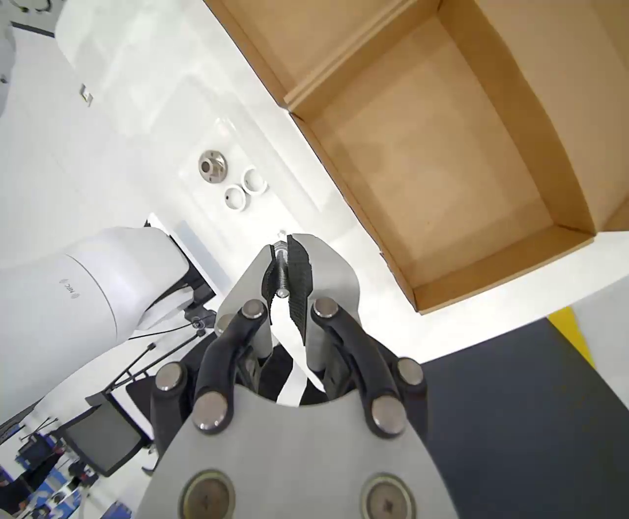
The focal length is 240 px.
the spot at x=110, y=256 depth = 43.6 cm
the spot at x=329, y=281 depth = 10.0 cm
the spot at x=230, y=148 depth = 39.8 cm
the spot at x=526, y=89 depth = 21.6 cm
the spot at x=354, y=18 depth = 28.8 cm
